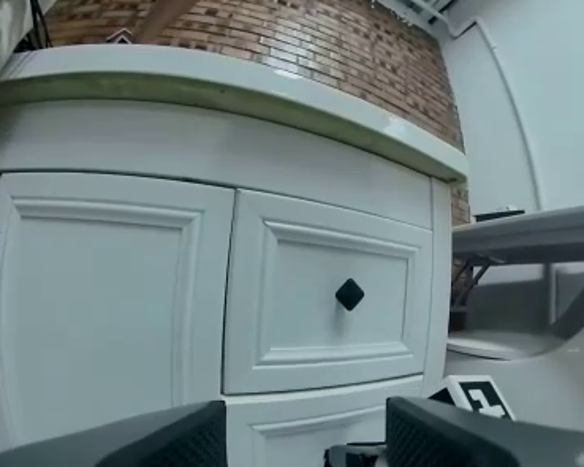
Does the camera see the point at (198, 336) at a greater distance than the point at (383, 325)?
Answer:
no
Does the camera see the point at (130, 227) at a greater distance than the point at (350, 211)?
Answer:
no
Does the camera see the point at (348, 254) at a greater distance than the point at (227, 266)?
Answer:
yes
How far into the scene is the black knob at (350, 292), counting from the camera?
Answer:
The camera is 0.253 m from the black knob at (350, 292).
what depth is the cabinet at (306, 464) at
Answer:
0.208 m, roughly.
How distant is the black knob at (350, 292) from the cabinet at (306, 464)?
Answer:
roughly 0.225 m
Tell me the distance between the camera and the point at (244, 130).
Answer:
Estimated at 0.259 m.
